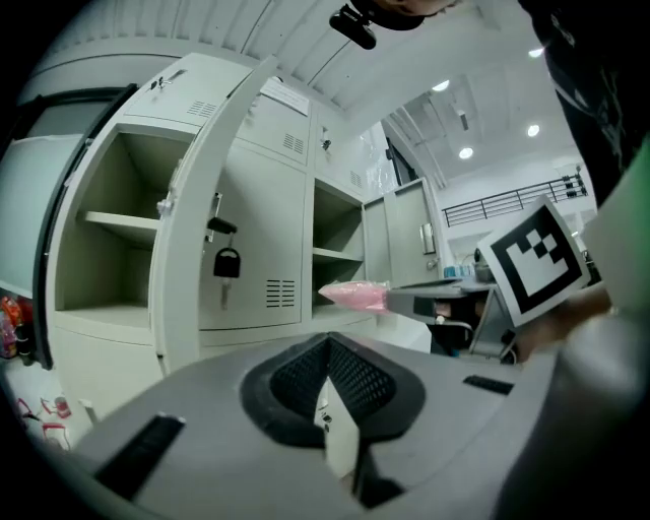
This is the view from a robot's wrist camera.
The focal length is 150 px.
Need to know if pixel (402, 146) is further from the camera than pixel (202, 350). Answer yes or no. Yes
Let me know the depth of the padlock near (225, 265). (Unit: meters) 0.264 metres
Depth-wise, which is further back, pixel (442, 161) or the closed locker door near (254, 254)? Pixel (442, 161)
